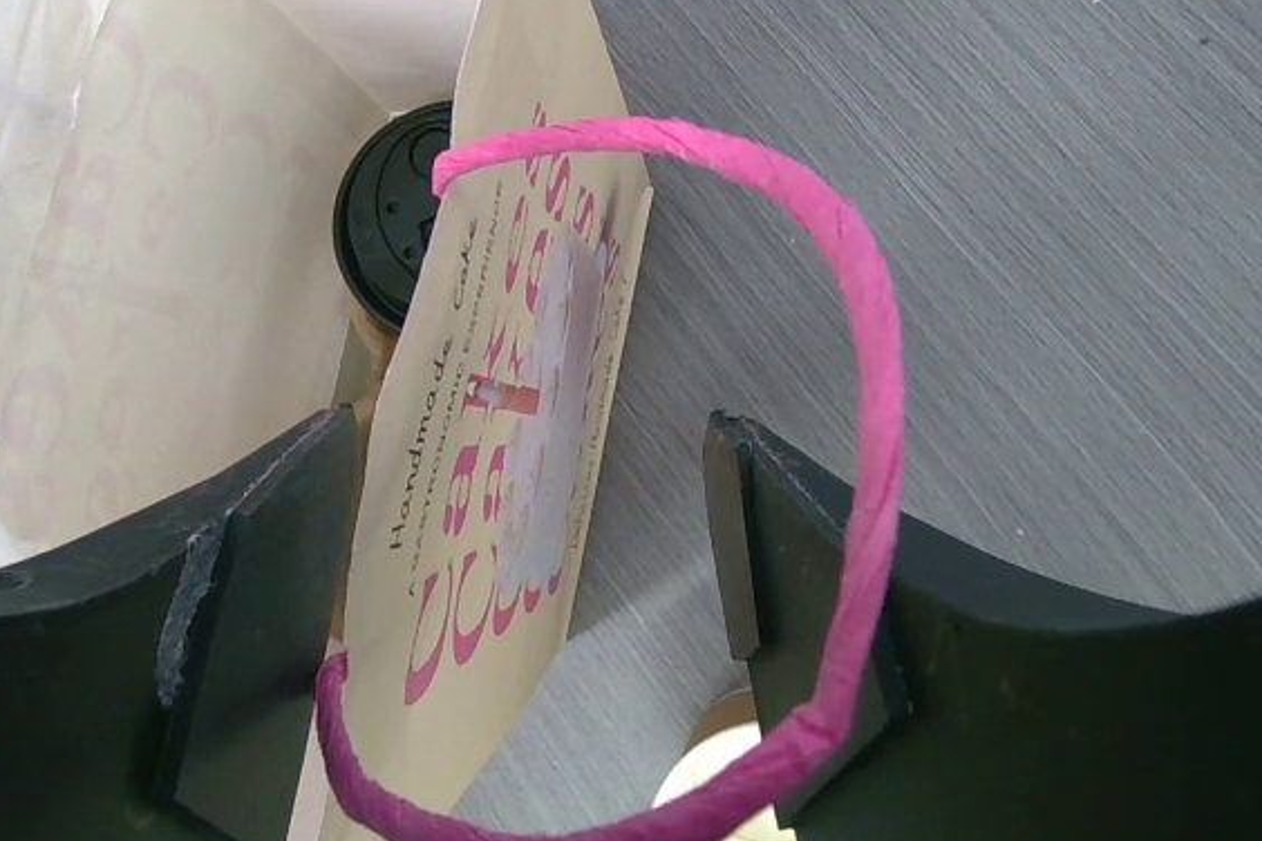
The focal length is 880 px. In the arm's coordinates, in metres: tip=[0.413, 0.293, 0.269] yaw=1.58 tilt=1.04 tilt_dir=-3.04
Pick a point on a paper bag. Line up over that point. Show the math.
Paper bag: at (493, 408)
Where the gripper would land: (621, 458)
Gap right in the picture: about -0.019 m
Gap up in the picture: about 0.008 m
Picture right, in the arm's axes = (cos(yaw), sin(yaw)) = (cos(1.58), sin(1.58)) = (-0.009, 1.000)
Picture up, in the arm's axes = (-sin(yaw), cos(yaw)) = (-1.000, -0.009)
Move = gap right * picture right + gap up * picture up = -0.019 * (-0.009, 1.000) + 0.008 * (-1.000, -0.009) = (-0.008, -0.019) m
Goal = tip + move = (0.413, 0.293) + (-0.008, -0.019) = (0.405, 0.274) m
Distance to move = sqrt((-0.008)^2 + (-0.019)^2) = 0.021 m
Lined up before moving (within 0.02 m)? 0.021 >= 0.02, so no
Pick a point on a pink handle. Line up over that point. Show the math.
Pink handle: at (876, 506)
Where the gripper would land: (621, 458)
Gap right in the picture: about 0.042 m
Gap up in the picture: about -0.009 m
Picture right, in the arm's axes = (cos(yaw), sin(yaw)) = (cos(1.58), sin(1.58)) = (-0.009, 1.000)
Picture up, in the arm's axes = (-sin(yaw), cos(yaw)) = (-1.000, -0.009)
Move = gap right * picture right + gap up * picture up = 0.042 * (-0.009, 1.000) + (-0.009) * (-1.000, -0.009) = (0.009, 0.042) m
Goal = tip + move = (0.413, 0.293) + (0.009, 0.042) = (0.422, 0.335) m
Distance to move = sqrt(0.009^2 + 0.042^2) = 0.043 m
Lined up before moving (within 0.02 m)? 0.043 >= 0.02, so no
